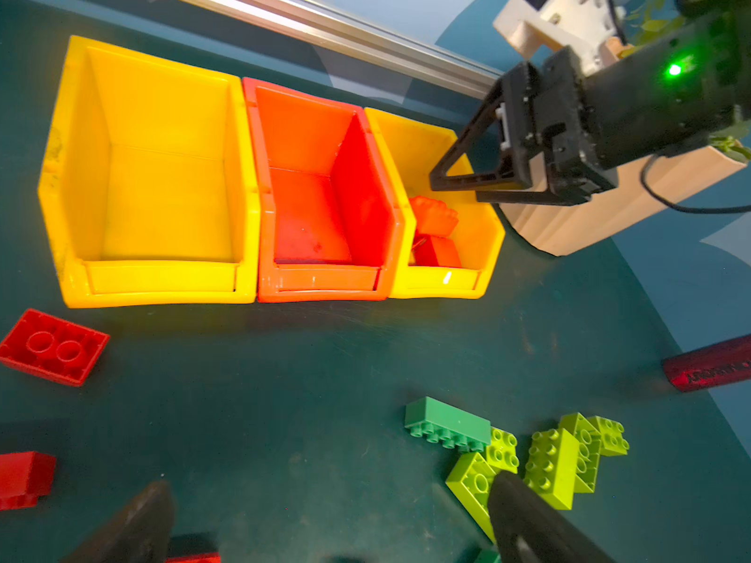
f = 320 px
Quick one: lateral offset from the jaws to the yellow bin at 149,200?
A: right by 15.4 centimeters
B: left by 15.4 centimeters

B

The small red plastic brick at 52,348, left of the hand or right of it?
A: left
B: right

A

How far ahead, along the approach direction, is the yellow bin at 149,200 from the gripper fingers?
A: 12.4 centimeters
B: 21.4 centimeters

B

To aim at the yellow bin at 149,200, must I shift up or down in what my camera sees?
A: up
B: down

A

Report the distance the small red plastic brick at 52,348 lies ahead of the fingertips along the gripper's heading.
A: 9.5 centimeters
B: 14.6 centimeters
C: 22.3 centimeters

A

